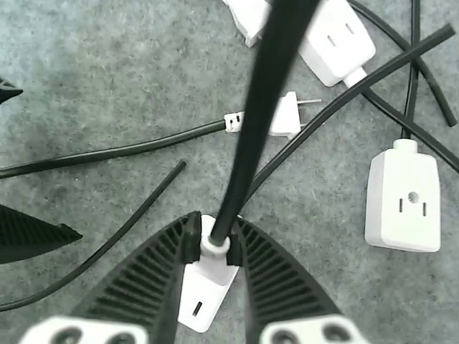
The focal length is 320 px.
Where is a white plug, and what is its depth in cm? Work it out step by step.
Position in the image: (402, 221)
Opposite edges: (402, 139), (402, 250)
Size in pixels = 250 - 139 = 111 px
Real size ≈ 5.7 cm
Depth = focal length · real size / size in pixels = 320 · 5.7 / 111 = 16.4 cm
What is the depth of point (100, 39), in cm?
17.9
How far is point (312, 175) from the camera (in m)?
0.179
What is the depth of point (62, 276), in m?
0.166
